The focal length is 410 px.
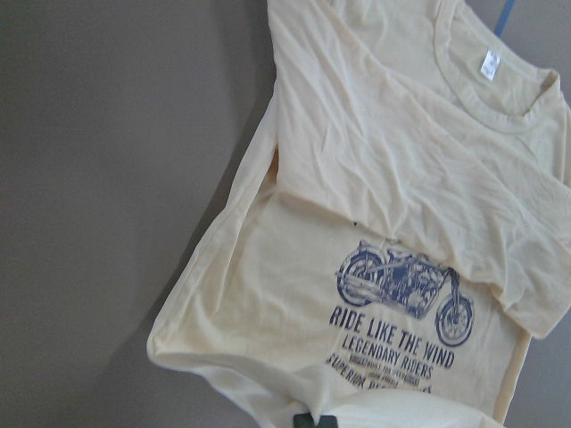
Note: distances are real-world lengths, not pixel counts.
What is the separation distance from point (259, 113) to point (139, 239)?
0.134 metres

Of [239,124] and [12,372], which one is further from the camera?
[239,124]

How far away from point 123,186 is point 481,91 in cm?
35.0

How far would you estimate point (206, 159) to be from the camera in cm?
31.4

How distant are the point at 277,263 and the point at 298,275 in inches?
0.83

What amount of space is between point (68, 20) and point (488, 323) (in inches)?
17.95

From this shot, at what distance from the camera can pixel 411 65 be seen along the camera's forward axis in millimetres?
382

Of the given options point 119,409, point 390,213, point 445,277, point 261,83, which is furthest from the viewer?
point 445,277

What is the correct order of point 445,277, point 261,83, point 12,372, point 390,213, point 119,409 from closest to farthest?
point 12,372 → point 119,409 → point 261,83 → point 390,213 → point 445,277

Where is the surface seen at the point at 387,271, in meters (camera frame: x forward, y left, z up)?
(0.374, -0.092, -0.050)

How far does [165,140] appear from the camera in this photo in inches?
11.93

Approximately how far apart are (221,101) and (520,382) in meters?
0.434

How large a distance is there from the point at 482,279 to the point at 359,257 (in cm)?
14.4

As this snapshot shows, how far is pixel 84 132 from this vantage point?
0.921 ft

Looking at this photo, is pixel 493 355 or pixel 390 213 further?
pixel 493 355

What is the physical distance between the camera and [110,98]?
0.288 m

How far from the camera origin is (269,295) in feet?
1.076

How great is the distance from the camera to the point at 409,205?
0.375 m

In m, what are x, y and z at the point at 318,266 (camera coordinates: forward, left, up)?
(0.347, -0.027, -0.042)

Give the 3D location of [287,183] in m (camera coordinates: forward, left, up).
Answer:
(0.327, -0.001, 0.026)

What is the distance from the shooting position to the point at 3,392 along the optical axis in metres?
0.261

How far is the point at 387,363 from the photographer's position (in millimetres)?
377
